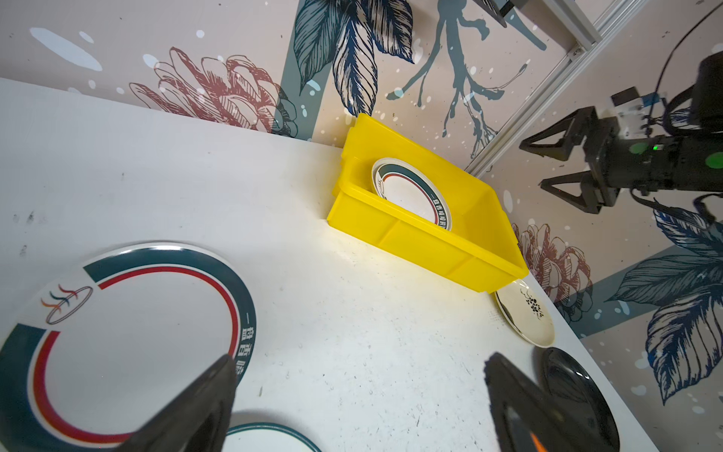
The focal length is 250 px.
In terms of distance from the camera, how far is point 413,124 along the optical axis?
0.66 meters

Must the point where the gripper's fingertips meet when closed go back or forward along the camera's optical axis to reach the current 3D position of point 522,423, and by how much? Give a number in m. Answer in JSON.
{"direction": "back", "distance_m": 0.019}

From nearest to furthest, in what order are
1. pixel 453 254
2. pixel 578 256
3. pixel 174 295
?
pixel 174 295
pixel 453 254
pixel 578 256

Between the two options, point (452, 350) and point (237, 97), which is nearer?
point (452, 350)

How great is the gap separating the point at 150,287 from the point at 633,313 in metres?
0.86

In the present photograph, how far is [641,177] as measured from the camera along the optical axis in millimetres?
298

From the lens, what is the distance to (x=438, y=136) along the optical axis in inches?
28.14

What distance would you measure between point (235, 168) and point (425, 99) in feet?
1.48

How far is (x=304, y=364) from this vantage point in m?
0.29

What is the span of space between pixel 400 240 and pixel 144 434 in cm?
38.4

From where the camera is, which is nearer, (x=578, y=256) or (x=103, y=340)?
(x=103, y=340)

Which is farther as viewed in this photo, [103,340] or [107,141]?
[107,141]

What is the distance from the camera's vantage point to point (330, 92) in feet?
1.70

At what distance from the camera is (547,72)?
0.66 metres

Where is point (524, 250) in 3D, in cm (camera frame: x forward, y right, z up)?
(73.2, 47.4, -8.0)

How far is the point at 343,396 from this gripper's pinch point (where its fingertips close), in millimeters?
235

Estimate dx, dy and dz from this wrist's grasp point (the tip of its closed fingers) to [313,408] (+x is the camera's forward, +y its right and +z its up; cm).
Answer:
(17.3, -4.8, -13.3)

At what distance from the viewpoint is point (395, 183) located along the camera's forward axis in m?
0.54

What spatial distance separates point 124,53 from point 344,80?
0.34 meters

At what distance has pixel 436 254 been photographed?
17.34 inches

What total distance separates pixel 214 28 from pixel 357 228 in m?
0.36

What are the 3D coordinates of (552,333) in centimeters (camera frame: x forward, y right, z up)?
(50.9, 38.6, -21.3)

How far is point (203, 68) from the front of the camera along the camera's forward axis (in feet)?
1.36

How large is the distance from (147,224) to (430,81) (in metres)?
0.58

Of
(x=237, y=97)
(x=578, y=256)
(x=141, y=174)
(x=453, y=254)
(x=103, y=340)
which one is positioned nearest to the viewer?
(x=103, y=340)

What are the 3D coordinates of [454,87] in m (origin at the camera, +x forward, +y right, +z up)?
(0.610, 0.226, 0.299)

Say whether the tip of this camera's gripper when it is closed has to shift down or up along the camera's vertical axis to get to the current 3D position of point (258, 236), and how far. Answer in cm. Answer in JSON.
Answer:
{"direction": "up", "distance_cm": 3.0}
